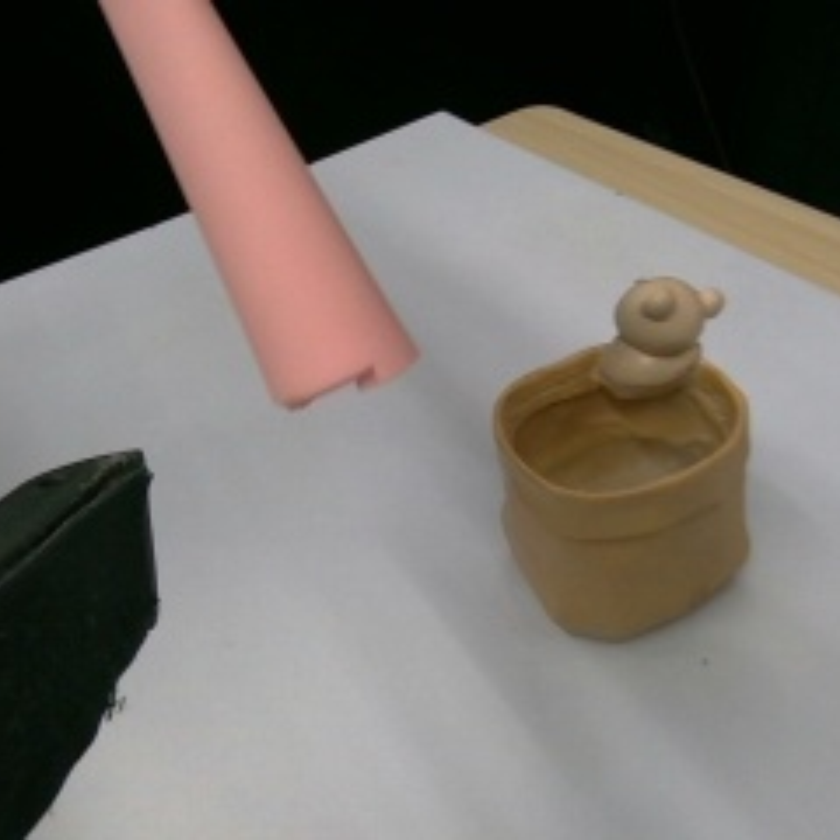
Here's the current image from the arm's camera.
**I'm curious how wide the small beige holder is. Measure in inches.**
2.8

**Distance of the small beige holder @ column 621, row 425 relative to the pink handle @ column 320, row 323, in inches?**
6.2

**Okay, the pink handle versus the small beige holder: which one's closer to the camera?**
pink handle

